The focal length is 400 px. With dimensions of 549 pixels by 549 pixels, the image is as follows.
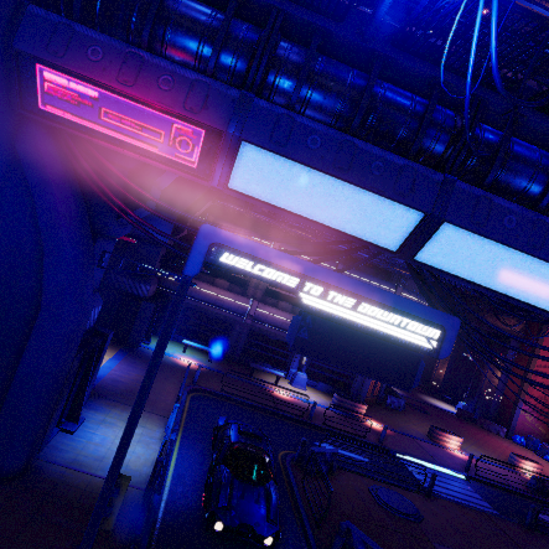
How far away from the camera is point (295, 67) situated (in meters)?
8.71

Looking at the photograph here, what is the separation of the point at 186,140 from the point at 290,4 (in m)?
3.72

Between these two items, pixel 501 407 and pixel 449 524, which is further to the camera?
pixel 501 407

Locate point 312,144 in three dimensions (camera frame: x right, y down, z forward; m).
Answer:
(0.85, -2.92, 8.69)

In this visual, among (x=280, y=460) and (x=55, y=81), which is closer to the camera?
(x=55, y=81)

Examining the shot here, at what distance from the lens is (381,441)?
23114 millimetres

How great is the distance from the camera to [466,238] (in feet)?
31.3

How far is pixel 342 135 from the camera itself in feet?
28.8

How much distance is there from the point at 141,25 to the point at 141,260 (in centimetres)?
1754

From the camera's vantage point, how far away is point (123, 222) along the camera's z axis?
1291cm

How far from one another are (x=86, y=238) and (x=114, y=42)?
4811mm

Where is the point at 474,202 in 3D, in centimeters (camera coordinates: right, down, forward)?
(464, -170, 925)

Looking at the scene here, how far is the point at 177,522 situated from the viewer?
1084 cm

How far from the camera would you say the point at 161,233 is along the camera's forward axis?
31.1 feet

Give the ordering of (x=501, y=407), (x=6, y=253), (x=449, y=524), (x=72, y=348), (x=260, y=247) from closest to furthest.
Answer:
(x=260, y=247) < (x=6, y=253) < (x=72, y=348) < (x=449, y=524) < (x=501, y=407)

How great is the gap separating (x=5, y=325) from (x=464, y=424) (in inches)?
1554

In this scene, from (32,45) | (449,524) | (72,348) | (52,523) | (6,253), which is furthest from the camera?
(449,524)

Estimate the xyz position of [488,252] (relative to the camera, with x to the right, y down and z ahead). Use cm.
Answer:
(521, -57, 973)

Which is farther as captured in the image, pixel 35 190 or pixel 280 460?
pixel 280 460

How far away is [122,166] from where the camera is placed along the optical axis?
1151cm

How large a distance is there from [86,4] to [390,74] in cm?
711

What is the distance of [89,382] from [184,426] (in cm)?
428

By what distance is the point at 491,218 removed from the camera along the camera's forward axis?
9320 mm
